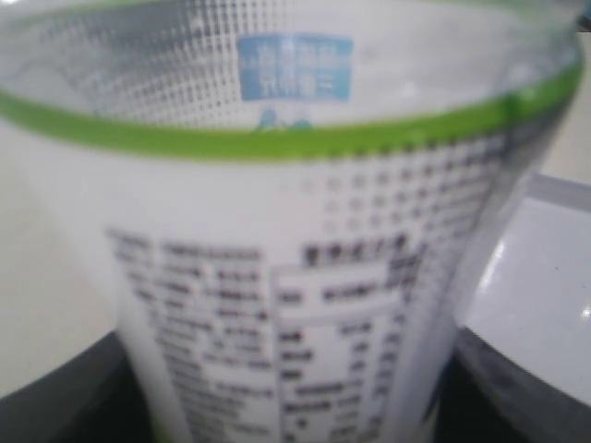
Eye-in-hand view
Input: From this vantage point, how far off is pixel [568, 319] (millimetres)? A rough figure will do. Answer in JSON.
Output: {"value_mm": 192}
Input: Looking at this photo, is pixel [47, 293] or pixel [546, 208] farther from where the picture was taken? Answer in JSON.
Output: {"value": "pixel [546, 208]"}
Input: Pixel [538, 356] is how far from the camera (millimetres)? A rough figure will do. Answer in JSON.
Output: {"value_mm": 178}
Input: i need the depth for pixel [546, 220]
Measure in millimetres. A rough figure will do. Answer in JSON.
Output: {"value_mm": 251}
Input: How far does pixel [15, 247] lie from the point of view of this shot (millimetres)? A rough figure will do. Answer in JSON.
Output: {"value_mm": 254}
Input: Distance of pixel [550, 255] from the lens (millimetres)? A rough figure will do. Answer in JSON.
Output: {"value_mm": 227}
